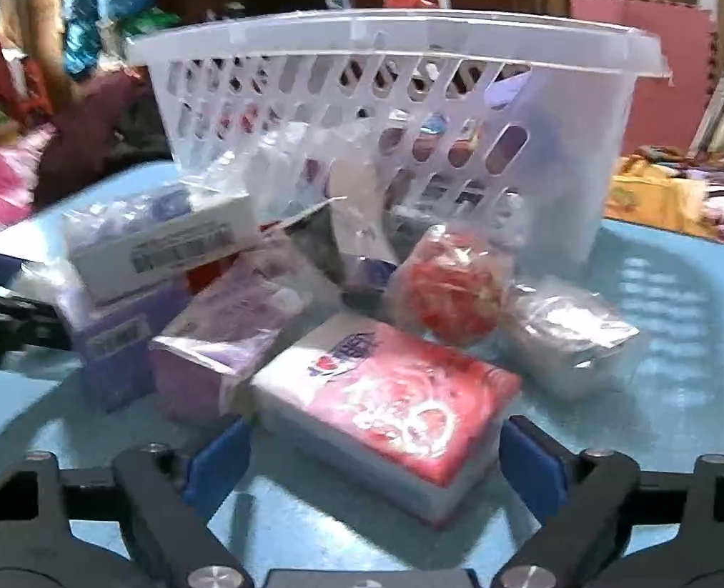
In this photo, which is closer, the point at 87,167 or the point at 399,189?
the point at 399,189

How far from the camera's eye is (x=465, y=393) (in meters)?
0.151

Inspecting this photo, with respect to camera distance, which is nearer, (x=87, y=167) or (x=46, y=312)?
(x=46, y=312)

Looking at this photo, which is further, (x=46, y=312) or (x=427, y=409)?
(x=46, y=312)

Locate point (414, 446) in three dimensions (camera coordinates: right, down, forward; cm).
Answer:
(1.4, 4.0, 13.6)

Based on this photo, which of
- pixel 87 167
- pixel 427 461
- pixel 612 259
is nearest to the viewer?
pixel 427 461

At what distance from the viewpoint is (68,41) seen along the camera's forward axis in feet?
8.985

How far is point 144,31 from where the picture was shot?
2.677 m

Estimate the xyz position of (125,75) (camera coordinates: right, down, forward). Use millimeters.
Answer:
(-663, -609, 1294)

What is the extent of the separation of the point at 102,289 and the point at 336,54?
13.2cm

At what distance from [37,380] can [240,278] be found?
4.55 inches

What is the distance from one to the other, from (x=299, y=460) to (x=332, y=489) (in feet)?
0.053

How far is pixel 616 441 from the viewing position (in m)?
0.168

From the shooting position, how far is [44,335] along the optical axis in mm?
193

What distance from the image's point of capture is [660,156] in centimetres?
142.0

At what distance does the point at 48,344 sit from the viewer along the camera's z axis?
0.645 ft

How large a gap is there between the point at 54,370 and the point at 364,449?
16.1 centimetres

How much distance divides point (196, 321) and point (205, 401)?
27 mm

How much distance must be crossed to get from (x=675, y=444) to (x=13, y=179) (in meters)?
1.754

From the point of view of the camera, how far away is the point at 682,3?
6.592ft

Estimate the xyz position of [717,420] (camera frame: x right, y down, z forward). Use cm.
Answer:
(13.9, 4.9, 17.0)

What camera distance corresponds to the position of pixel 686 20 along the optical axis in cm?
196.4

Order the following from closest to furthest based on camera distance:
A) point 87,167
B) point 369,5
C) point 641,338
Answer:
point 641,338
point 87,167
point 369,5
